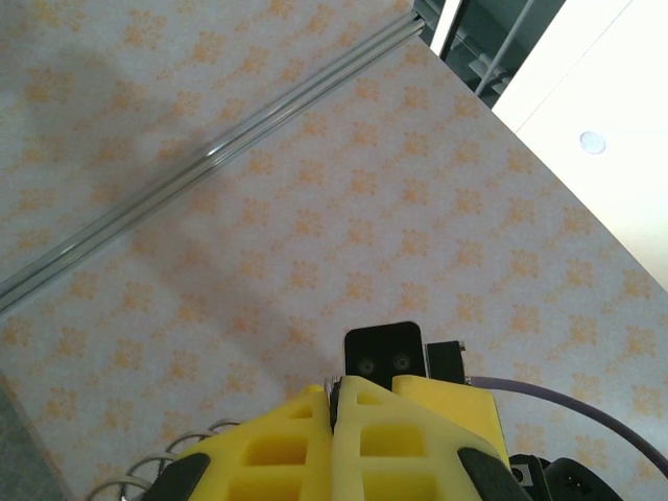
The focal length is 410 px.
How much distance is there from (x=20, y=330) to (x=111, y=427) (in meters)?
0.23

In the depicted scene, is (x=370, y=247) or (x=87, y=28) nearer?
(x=87, y=28)

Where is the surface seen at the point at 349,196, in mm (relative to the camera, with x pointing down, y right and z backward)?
(-97, 36, -732)

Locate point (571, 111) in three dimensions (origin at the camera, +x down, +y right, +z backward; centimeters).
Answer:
(-71.1, 122.8, -206.0)

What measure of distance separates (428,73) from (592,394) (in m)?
0.63

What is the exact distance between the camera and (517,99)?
2280mm

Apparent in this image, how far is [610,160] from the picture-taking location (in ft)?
6.66

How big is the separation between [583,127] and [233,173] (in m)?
2.03

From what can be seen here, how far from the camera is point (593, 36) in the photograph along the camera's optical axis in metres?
1.75

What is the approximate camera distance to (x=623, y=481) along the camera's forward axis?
63.1 cm

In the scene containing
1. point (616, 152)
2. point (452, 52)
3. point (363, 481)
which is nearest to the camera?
point (363, 481)

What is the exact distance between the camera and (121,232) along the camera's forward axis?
704 millimetres

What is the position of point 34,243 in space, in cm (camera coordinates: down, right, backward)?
(-1.2, -45.8, -63.3)

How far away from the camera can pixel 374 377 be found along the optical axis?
0.673 feet

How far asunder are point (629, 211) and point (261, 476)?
255.3 cm

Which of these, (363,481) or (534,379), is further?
(534,379)

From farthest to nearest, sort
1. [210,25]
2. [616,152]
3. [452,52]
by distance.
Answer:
[452,52] → [616,152] → [210,25]

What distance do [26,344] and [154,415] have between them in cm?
24.7

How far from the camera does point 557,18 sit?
1.82m

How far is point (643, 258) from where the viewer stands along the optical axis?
2141 mm

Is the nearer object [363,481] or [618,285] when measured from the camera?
[363,481]

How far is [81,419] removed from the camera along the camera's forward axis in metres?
0.64

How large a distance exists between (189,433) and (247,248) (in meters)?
0.31
